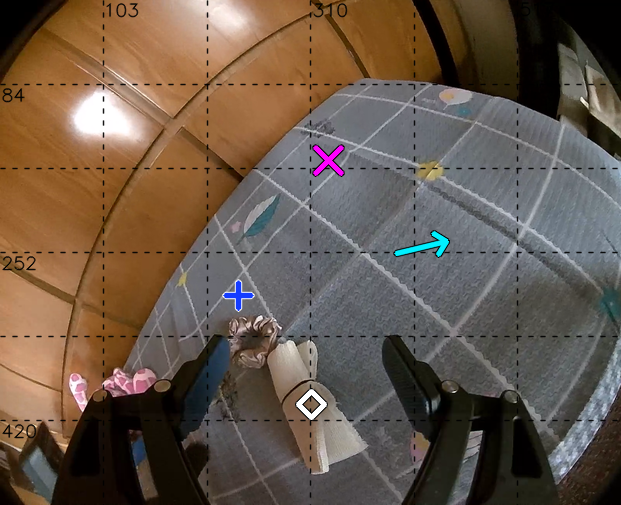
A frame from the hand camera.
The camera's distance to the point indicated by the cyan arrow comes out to 6.5 inches.
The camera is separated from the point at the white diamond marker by 5.5 inches.
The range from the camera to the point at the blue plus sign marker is 10.8 inches.
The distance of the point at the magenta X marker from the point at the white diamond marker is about 10.7 inches.
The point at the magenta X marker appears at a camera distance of 11.1 inches.
